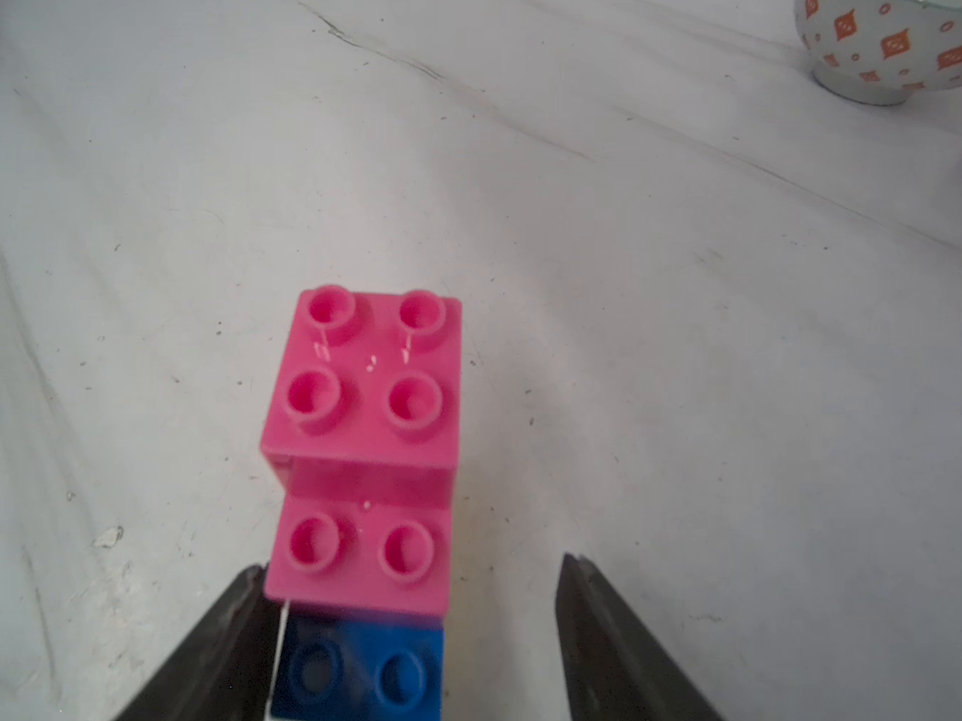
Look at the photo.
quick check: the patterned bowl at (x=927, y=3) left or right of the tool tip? right
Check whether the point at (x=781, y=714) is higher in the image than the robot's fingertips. no
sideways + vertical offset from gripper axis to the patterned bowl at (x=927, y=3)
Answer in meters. 0.223 to the right, then 0.109 up
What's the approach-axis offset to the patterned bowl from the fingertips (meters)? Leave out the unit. 0.184
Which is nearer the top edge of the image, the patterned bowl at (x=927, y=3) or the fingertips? the patterned bowl at (x=927, y=3)
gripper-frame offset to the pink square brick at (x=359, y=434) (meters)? 0.009 to the left, then 0.038 up, then 0.002 back
